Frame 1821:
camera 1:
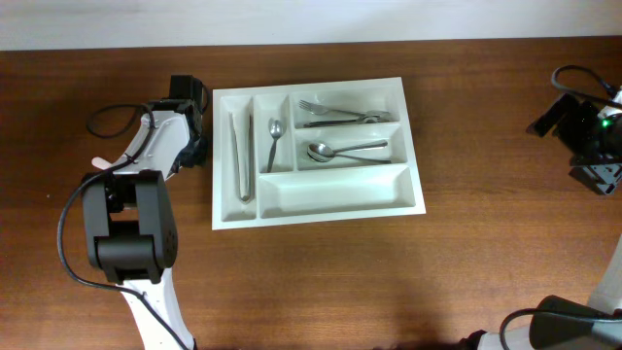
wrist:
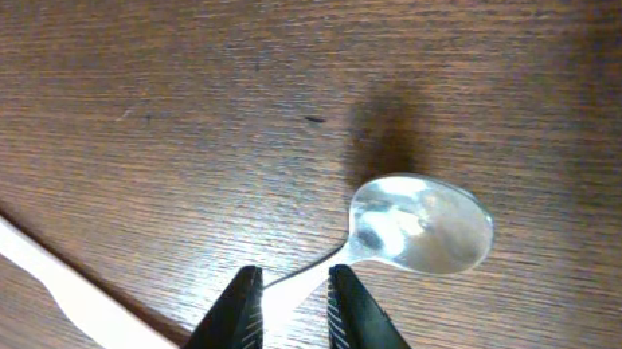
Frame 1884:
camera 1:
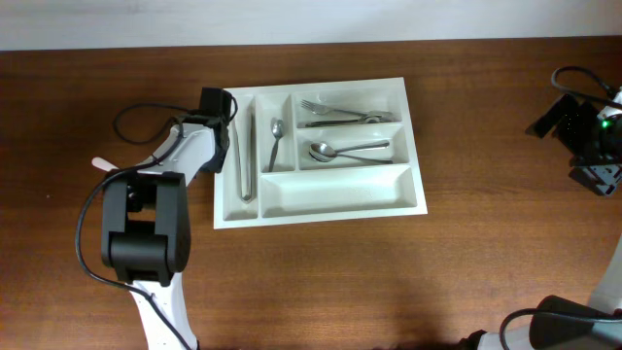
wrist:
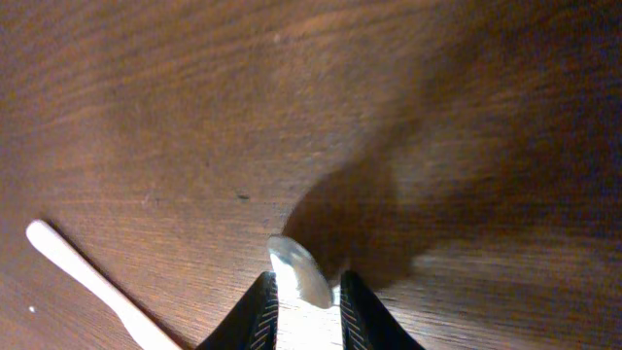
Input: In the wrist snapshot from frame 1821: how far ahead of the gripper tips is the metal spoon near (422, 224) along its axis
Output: 0.8 cm.
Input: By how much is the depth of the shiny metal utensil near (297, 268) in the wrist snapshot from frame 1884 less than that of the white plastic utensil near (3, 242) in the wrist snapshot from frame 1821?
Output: 6.8 cm.
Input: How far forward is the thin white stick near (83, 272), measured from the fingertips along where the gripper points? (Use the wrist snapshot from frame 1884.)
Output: 7.6 cm.
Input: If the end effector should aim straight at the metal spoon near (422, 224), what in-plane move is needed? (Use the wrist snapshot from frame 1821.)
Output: 2.9 cm to the right; 1.1 cm up.
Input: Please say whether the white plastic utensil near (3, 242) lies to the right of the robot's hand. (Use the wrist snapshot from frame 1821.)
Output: No.
